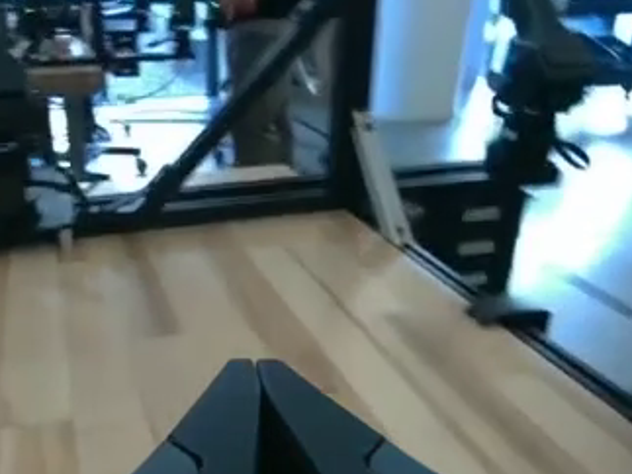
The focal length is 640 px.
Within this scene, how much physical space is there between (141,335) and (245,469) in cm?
41.7

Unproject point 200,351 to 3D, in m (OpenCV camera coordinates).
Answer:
(-0.084, 0.083, 0.449)

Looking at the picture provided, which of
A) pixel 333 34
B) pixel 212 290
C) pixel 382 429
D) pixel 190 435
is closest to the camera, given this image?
pixel 190 435

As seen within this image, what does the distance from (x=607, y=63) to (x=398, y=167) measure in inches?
9.47

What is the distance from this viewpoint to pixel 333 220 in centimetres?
70.8

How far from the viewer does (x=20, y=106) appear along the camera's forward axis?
1.883 feet

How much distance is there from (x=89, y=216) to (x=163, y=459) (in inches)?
23.95

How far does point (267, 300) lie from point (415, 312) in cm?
11.9

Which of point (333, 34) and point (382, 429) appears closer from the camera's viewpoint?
point (382, 429)

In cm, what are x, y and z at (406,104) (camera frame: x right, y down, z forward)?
(51.5, -78.2, 401.9)

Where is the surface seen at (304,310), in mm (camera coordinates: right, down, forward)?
(-11, 60, 516)

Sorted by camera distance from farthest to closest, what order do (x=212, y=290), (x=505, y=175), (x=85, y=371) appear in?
(x=505, y=175) → (x=212, y=290) → (x=85, y=371)

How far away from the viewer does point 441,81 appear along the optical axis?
13.260 feet

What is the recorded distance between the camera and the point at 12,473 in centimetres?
31.9

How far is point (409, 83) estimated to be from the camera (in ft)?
13.058

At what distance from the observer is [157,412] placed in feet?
1.246

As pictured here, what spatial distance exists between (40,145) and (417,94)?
3.600m

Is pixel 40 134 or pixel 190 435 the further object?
pixel 40 134

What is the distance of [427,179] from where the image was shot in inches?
30.50

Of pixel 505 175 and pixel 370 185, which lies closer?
pixel 370 185

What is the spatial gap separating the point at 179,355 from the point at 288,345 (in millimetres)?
80

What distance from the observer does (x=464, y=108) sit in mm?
4151

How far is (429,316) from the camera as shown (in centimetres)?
51.8
